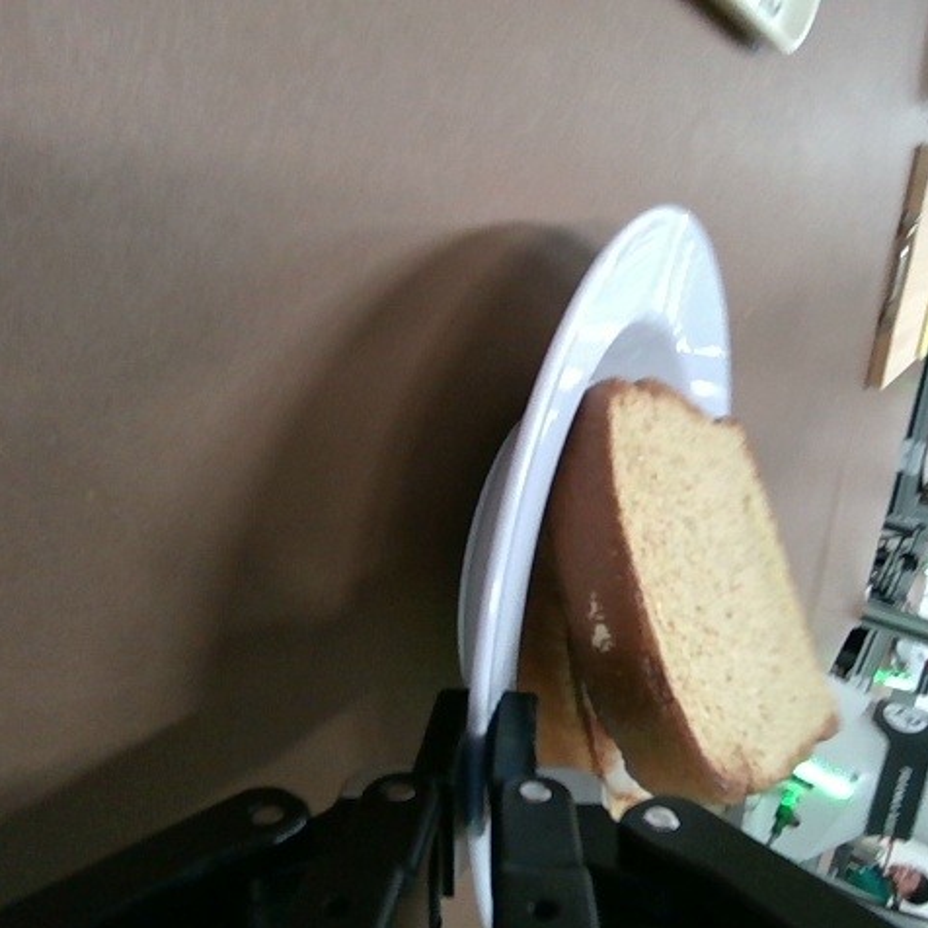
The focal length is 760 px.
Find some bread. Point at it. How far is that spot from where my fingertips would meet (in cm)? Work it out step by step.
Where the fingertips would meet: pixel (485, 762), depth ≈ 16.4 cm
Bread: pixel (693, 652), depth ≈ 17.9 cm
Forward = object depth - fingertip depth = 17.9 - 16.4 = 1.5 cm
Right of the fingertips ≈ 4.8 cm
Down from the fingertips ≈ -2.1 cm
Straight-line distance = sqrt(forward^2 + right^2 + down^2) = sqrt(1.5^2 + 4.8^2 + (-2.1)^2) = 5.4 cm
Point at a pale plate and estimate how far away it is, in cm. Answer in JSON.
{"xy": [646, 316], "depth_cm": 22.0}
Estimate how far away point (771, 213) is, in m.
0.386
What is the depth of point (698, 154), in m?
0.294
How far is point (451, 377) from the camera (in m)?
0.196
